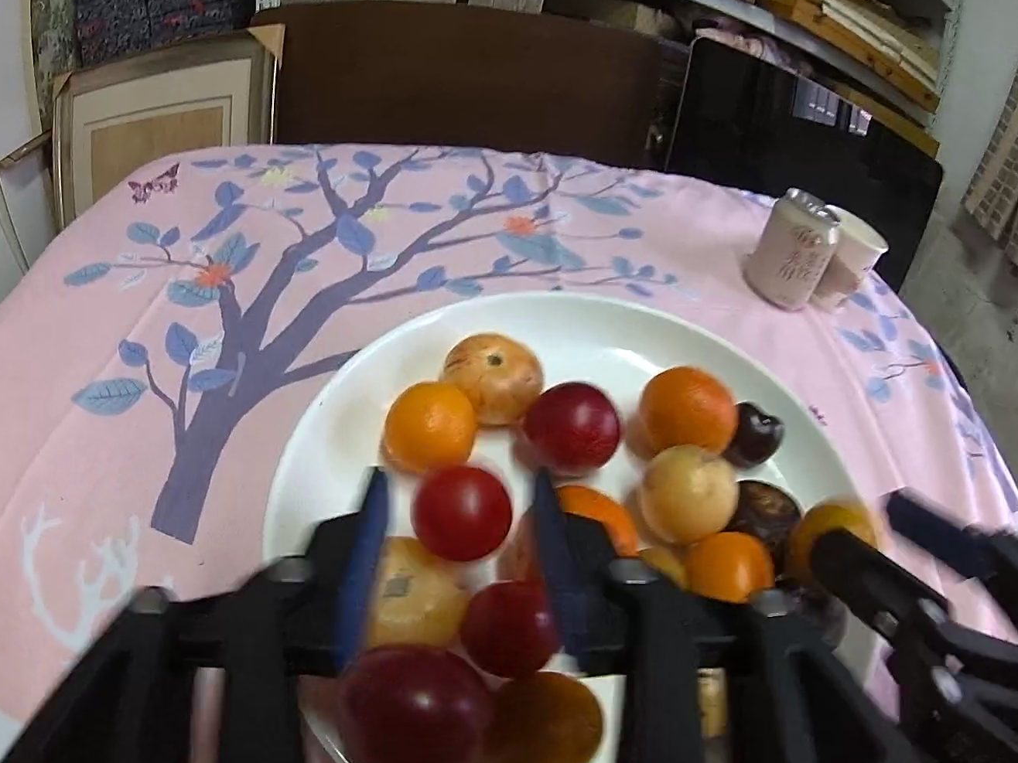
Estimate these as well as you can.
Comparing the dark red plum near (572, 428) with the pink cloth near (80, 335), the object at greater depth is the pink cloth.
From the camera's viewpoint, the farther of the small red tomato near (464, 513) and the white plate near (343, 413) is the white plate.
